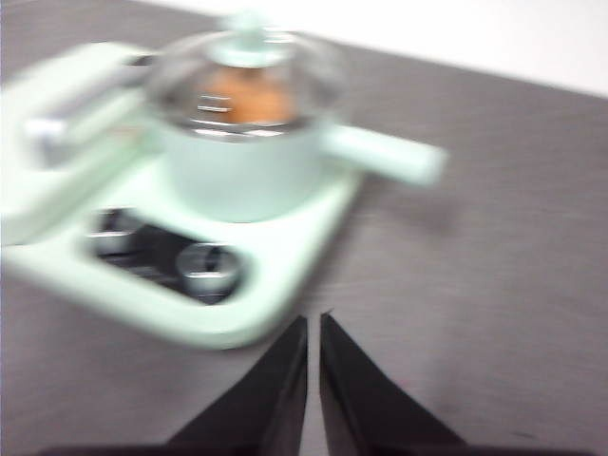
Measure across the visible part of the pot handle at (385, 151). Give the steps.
Physical span: about 2.9 cm
Endpoints: (380, 174), (390, 136)
Span in the image = sqrt((390 - 380)^2 + (174 - 136)^2) = 39 px
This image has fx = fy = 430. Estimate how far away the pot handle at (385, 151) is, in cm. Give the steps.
Depth = focal length * physical span / span in the image = 430 * 2.9 / 39 = 32.0 cm
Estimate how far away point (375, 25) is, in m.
0.695
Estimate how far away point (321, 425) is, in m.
0.290
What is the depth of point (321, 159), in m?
0.337
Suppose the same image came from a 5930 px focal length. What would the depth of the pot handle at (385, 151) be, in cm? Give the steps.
Depth = focal length * physical span / span in the image = 5930 * 2.9 / 39 = 440.9 cm
